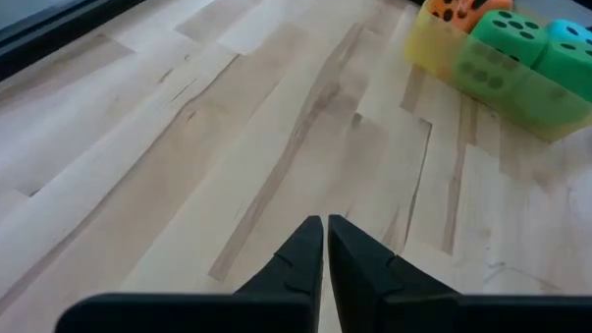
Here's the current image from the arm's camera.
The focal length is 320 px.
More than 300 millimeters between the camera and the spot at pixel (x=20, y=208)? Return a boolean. false
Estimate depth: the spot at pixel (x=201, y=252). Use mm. 227 millimeters
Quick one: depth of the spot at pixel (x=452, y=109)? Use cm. 40.0 centimeters
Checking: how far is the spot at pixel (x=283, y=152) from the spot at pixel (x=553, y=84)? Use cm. 32.7 centimeters
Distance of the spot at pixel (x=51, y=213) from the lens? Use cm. 21.6 centimeters
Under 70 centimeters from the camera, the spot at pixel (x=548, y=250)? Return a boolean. true
